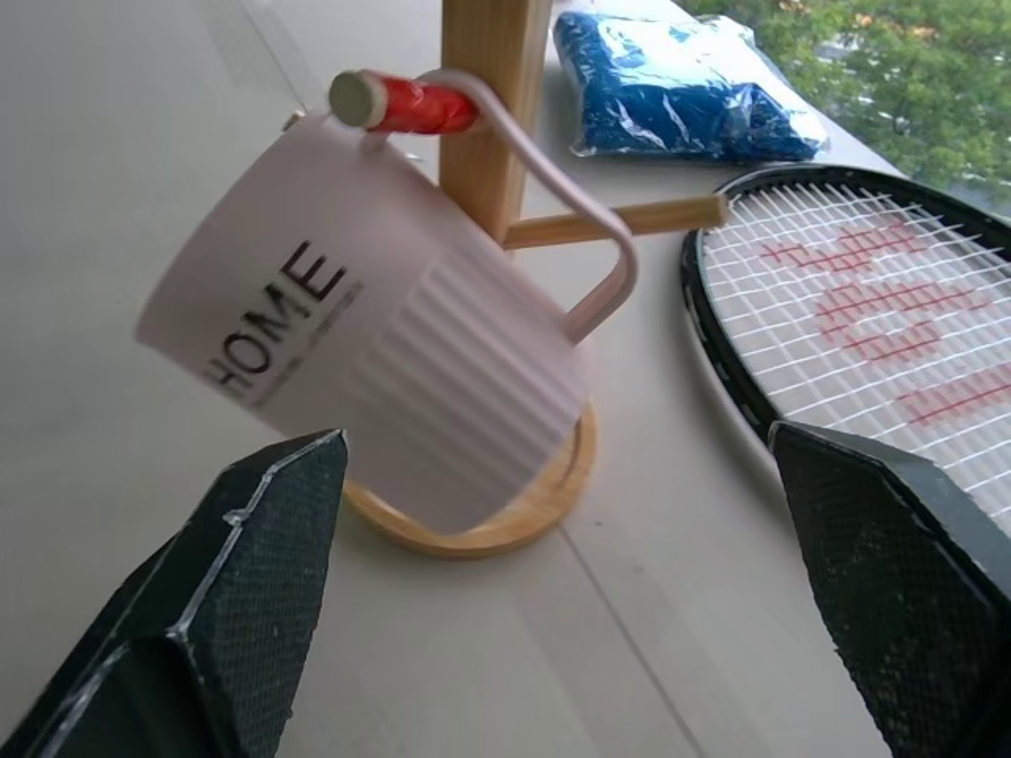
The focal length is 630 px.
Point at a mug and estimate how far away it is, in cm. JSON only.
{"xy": [338, 296], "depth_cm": 14.3}
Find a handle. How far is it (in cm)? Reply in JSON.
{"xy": [605, 299], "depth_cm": 17.3}
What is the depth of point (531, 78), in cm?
14.9
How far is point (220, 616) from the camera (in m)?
0.061
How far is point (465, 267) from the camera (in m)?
0.157
